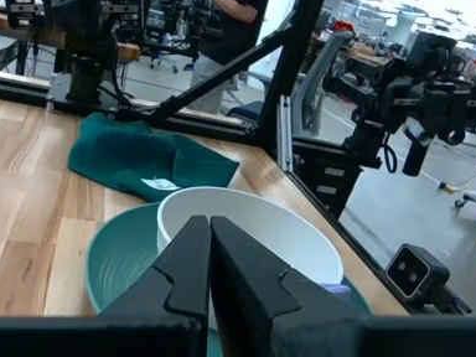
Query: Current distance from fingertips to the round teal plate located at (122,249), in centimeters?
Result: 27.6 cm.
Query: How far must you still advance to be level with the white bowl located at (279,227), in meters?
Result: 0.245 m.
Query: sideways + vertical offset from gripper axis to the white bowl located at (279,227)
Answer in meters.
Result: 0.085 m right / 0.130 m down.
